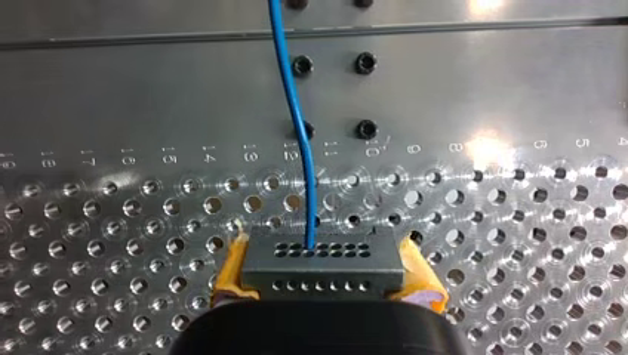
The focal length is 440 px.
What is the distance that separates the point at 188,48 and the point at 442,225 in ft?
0.492

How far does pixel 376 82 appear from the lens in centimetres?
21.3

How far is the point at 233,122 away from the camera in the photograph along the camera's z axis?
0.712ft

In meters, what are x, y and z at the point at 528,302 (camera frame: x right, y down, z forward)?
(0.107, 0.057, 0.226)

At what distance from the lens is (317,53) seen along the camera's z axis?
0.212 m

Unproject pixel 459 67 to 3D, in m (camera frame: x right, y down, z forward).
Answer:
(0.068, -0.058, 0.212)

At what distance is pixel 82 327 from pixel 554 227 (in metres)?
0.245

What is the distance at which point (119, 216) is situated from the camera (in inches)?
8.82

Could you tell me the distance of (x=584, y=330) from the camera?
8.96 inches

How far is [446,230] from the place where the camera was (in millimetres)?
222

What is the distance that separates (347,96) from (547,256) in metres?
0.127

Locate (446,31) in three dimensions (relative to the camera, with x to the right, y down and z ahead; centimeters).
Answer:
(6.1, -7.4, 21.0)

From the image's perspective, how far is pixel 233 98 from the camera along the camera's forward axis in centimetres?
21.5

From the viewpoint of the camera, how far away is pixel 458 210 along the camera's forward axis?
0.723 feet

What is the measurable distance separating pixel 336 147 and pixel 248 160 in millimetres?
44

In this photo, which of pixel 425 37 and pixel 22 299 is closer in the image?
pixel 425 37

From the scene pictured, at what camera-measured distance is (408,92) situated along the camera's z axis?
21.4 cm

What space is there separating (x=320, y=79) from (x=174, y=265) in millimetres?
119

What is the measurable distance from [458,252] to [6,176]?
0.748ft
